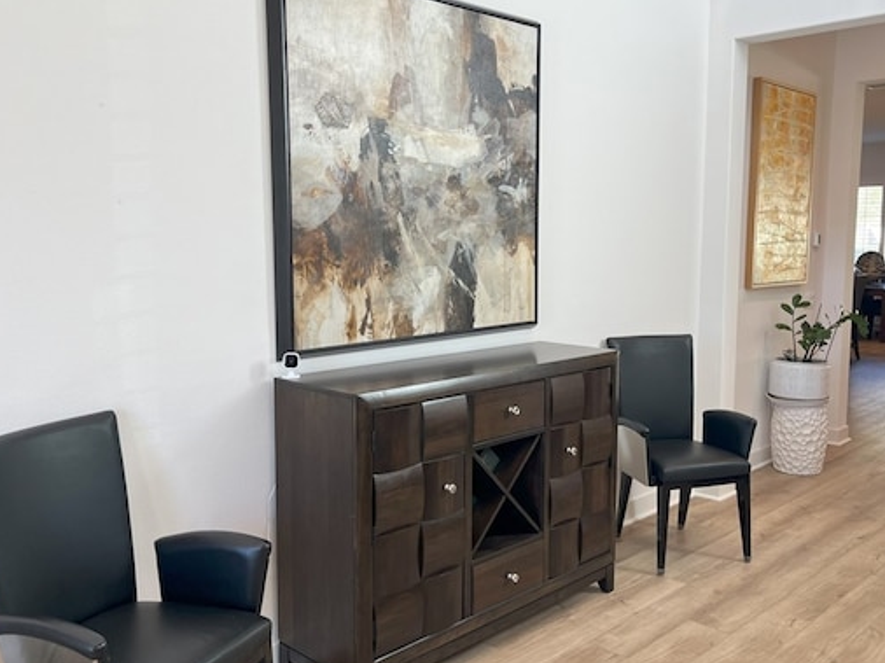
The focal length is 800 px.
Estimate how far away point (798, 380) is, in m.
4.719
